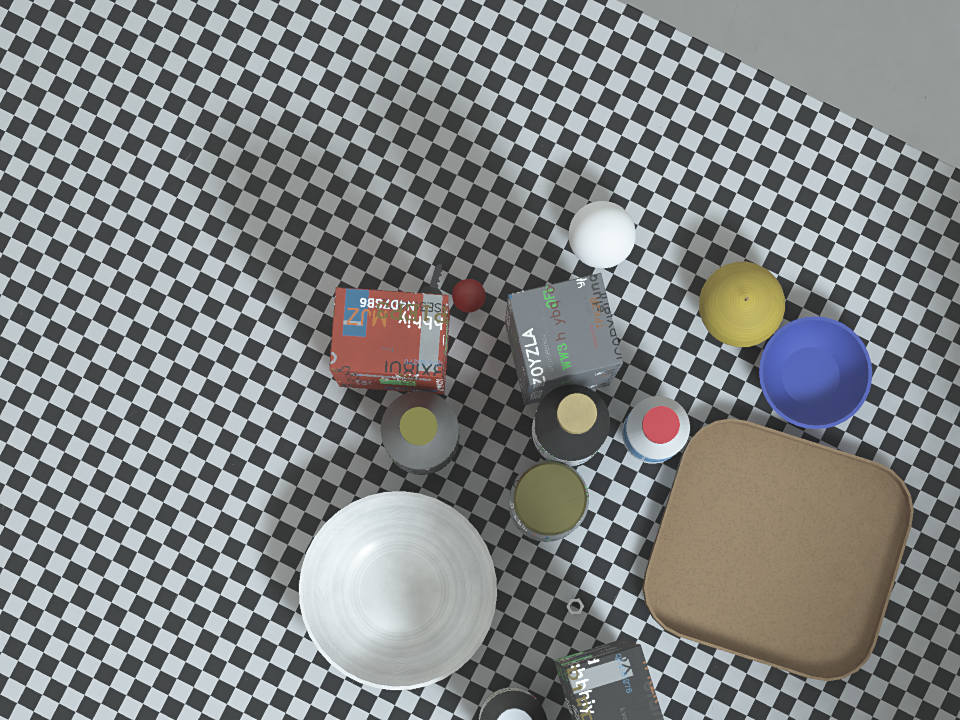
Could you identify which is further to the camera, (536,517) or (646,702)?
(536,517)

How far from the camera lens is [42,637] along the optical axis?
85.96 inches

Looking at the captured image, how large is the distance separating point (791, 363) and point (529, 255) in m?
0.241

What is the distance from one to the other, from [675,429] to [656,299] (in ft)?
0.518

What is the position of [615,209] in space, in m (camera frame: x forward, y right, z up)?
(2.172, 0.113, 0.126)

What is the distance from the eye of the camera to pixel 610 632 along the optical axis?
218.5 cm

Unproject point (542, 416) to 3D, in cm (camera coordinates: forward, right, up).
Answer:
(204.9, 4.9, -4.5)

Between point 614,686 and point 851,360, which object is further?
point 851,360

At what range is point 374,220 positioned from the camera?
2218 millimetres

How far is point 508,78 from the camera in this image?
87.81 inches

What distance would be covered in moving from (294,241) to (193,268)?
0.089 meters

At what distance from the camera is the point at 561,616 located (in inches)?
86.08

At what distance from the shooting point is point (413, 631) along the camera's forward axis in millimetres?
2180

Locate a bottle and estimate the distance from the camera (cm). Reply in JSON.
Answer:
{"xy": [655, 429], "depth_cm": 209.7}

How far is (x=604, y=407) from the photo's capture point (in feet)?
6.751

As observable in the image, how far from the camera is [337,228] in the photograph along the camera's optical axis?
7.275ft

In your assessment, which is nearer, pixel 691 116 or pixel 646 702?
pixel 646 702

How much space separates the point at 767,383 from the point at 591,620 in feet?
0.816
